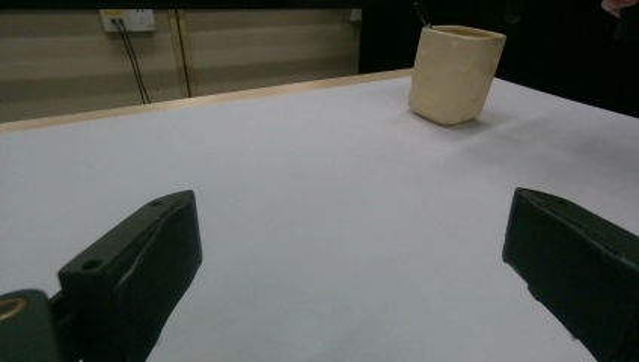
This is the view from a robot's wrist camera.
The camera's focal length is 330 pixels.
Query: In the real world, how long is the cup located at (458, 56), in m?
Result: 0.138
Query: Tell me the width of the cup located at (458, 56) in the real world. [m]
Result: 0.095
Query: What's the camera depth reading for the cup located at (458, 56), in m?
Result: 0.374
